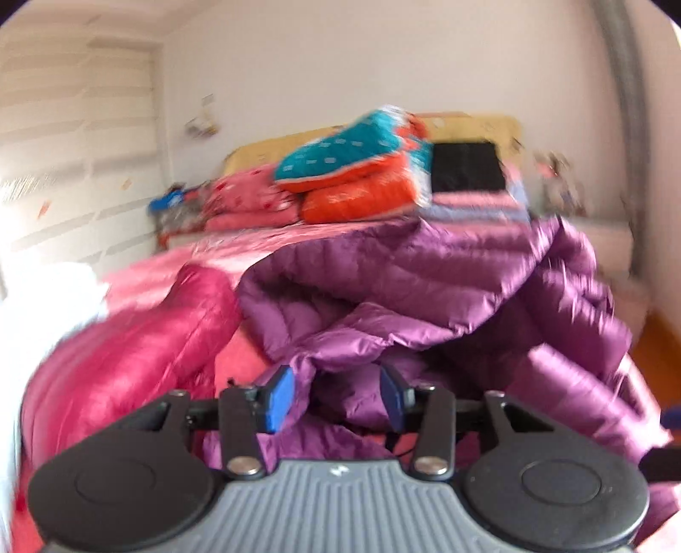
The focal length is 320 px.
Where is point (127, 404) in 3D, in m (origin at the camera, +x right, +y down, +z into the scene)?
(-0.163, 0.084, 0.198)

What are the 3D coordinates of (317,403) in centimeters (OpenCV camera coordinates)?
(-2.0, 10.7, 30.2)

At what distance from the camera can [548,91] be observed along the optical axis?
3.880 ft

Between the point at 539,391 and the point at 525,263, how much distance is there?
0.437 feet

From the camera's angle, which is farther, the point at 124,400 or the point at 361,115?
the point at 361,115

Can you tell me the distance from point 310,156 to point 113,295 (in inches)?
37.99

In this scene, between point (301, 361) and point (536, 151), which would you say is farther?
point (536, 151)

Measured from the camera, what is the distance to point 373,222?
1331 millimetres

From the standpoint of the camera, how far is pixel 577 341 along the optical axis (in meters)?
0.204

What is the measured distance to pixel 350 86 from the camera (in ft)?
5.226

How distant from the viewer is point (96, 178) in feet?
5.476

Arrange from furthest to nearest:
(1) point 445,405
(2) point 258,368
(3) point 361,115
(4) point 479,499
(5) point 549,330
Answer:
(3) point 361,115 > (2) point 258,368 > (5) point 549,330 > (1) point 445,405 > (4) point 479,499

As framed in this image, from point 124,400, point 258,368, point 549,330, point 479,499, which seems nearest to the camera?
point 479,499

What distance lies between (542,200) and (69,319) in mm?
1946

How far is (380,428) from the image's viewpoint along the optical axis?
0.272 metres

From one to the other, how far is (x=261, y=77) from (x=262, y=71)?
4.6cm

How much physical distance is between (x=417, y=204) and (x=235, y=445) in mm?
1239

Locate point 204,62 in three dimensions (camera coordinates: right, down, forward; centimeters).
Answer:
(-102.4, -179.3, 179.8)

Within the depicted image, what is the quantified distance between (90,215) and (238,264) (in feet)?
5.549

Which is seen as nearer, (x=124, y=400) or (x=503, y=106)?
(x=124, y=400)

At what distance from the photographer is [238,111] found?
1.886 meters

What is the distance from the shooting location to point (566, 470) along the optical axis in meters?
0.049

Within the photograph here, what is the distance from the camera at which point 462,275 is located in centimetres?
27.3
